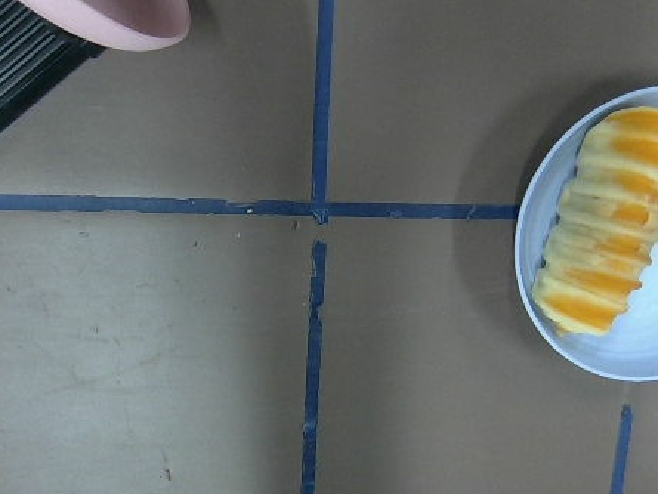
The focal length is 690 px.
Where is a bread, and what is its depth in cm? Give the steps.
Position in the image: (614, 207)
Edges: (565, 333), (652, 108)
Apparent size = √((652 − 565)² + (333 − 108)²) = 241 px
Real size ≈ 15.3 cm
Depth = focal length × real size / apparent size = 690 × 15.3 / 241 = 43.8 cm
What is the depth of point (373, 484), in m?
0.516
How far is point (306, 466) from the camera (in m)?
0.509
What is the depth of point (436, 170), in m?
0.469
